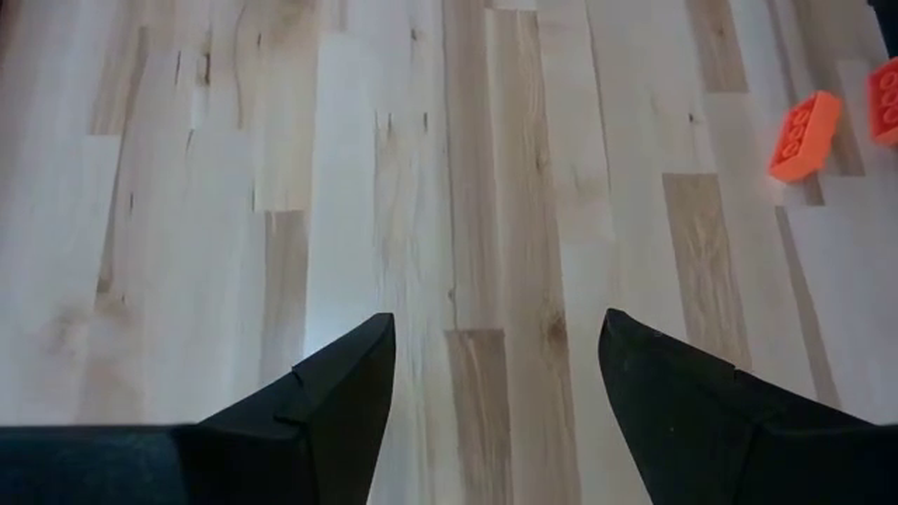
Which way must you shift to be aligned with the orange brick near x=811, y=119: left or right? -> right
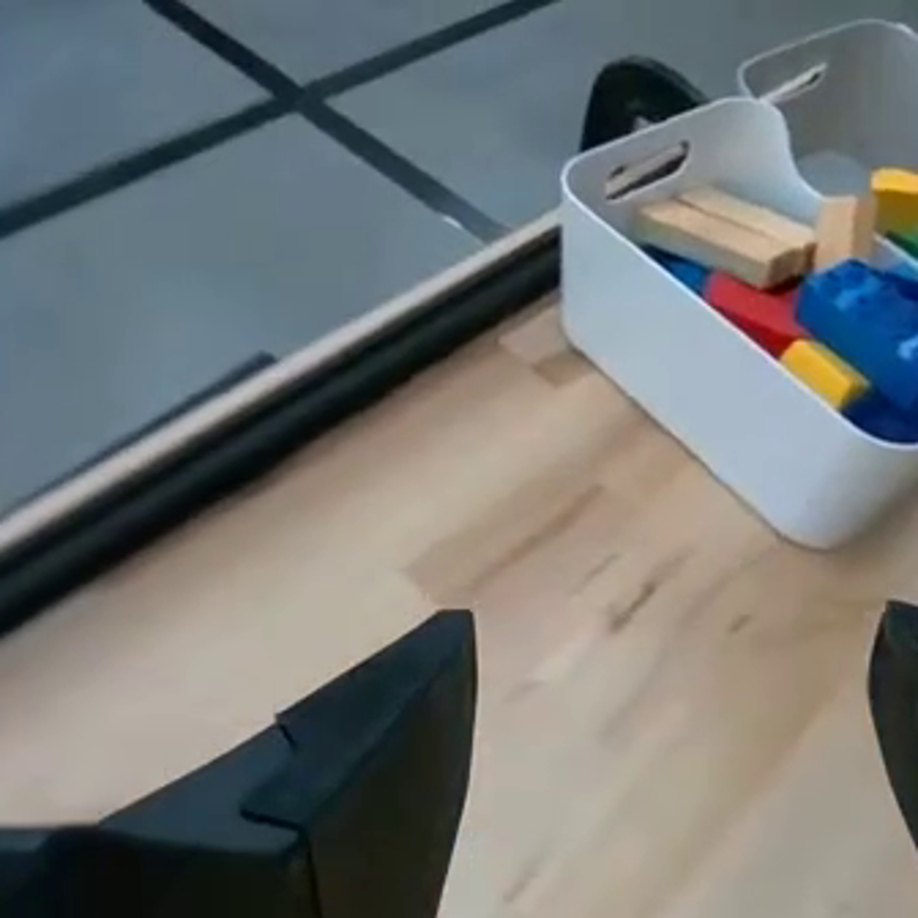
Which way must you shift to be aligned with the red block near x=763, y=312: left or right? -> right
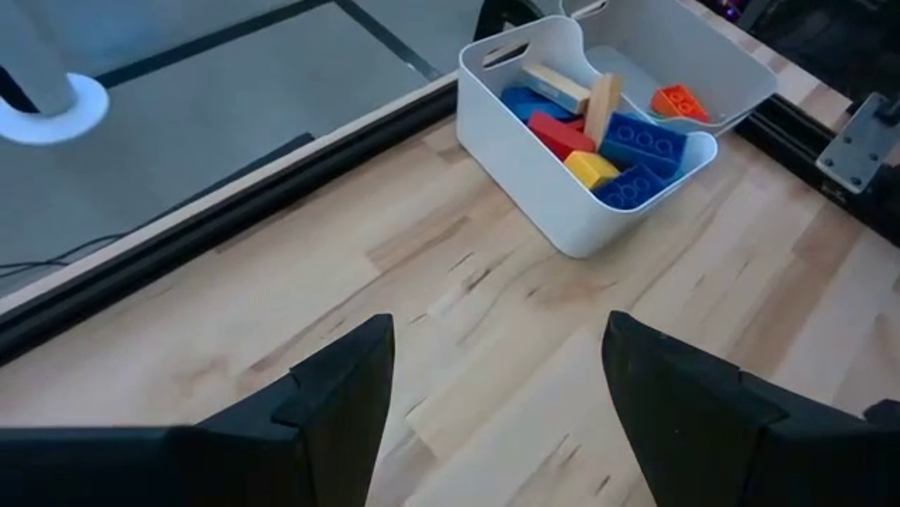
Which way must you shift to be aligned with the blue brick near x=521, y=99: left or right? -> right
